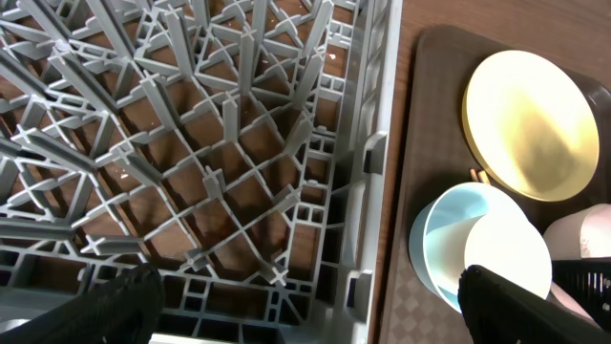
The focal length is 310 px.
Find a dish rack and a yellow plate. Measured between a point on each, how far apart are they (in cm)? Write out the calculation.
Dish rack: at (194, 137), depth ≈ 28.5 cm
Yellow plate: at (529, 124), depth ≈ 37.5 cm
Gap in the image plane ≈ 37.6 cm
Depth gap = 37.5 − 28.5 = 9.0 cm
Total distance = √(gap in the image plane² + depth gap²) = √(37.6² + 9.0²) = 38.7 cm
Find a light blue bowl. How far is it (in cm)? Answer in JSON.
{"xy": [472, 200], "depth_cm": 30.2}
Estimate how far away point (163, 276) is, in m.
0.25
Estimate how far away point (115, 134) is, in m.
0.27
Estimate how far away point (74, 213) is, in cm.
24.5
